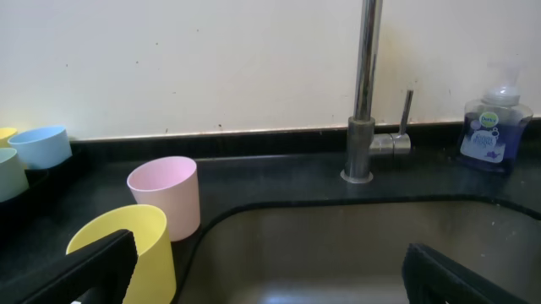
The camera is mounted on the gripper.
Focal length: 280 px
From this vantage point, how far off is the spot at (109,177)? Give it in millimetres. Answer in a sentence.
The depth is 448 mm.
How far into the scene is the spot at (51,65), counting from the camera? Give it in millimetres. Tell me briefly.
489 mm, roughly.
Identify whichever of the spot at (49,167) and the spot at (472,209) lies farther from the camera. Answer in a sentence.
The more distant is the spot at (49,167).
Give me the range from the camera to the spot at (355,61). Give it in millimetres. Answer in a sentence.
The camera is 470 mm from the spot at (355,61).
